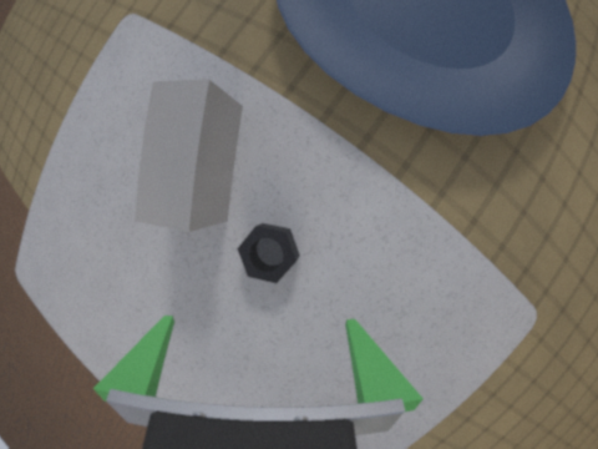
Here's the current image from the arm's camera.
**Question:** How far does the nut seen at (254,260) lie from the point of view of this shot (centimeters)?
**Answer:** 18.7cm

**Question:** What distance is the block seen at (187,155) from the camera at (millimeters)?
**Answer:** 140mm

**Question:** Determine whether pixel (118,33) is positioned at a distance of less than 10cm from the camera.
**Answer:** no

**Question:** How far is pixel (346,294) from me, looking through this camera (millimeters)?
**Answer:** 192mm

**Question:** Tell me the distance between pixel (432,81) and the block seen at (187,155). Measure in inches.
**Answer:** 5.9in

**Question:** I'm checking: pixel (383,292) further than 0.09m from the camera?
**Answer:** yes

